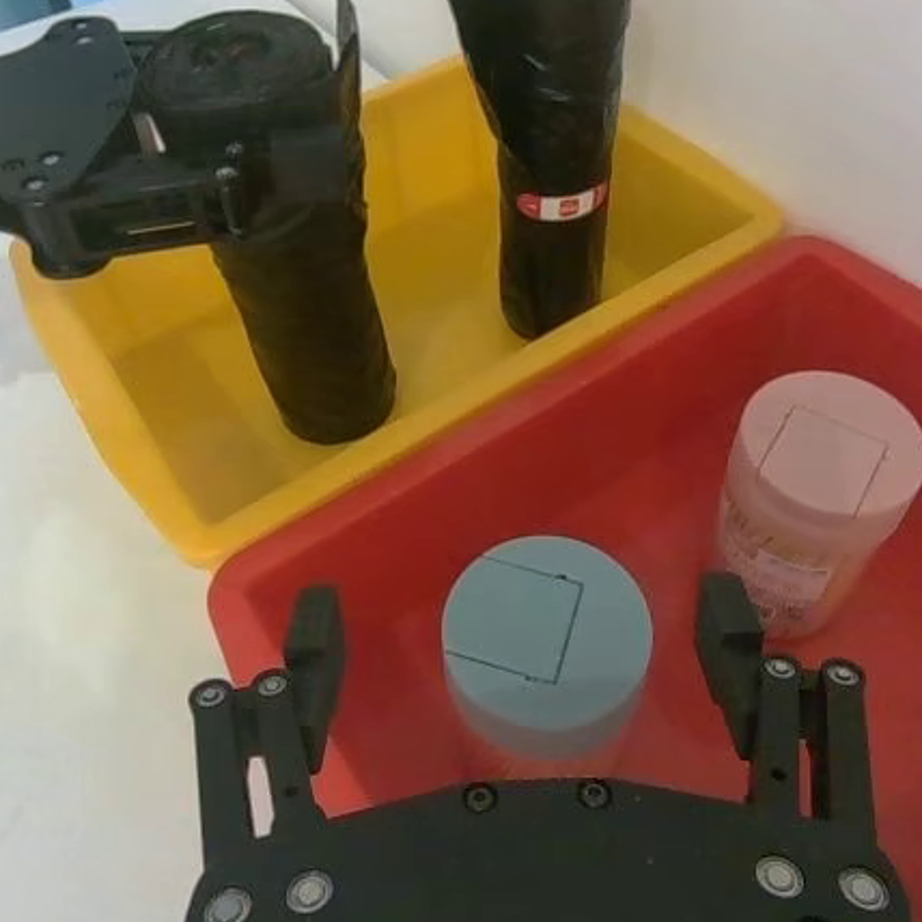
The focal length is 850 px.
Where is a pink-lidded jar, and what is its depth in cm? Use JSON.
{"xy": [830, 453], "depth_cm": 22.4}
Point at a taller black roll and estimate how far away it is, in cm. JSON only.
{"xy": [246, 93], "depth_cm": 20.5}
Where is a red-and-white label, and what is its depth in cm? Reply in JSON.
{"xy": [548, 210], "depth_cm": 30.6}
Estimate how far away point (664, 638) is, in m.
0.279
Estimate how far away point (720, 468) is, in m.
0.315
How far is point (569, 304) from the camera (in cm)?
34.1
